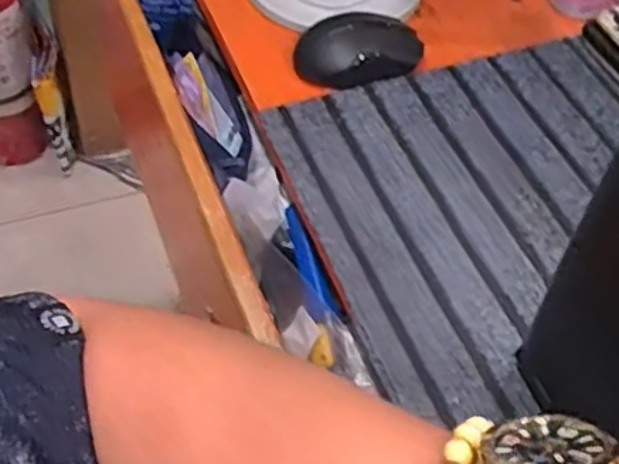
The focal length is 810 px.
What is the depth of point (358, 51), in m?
0.62
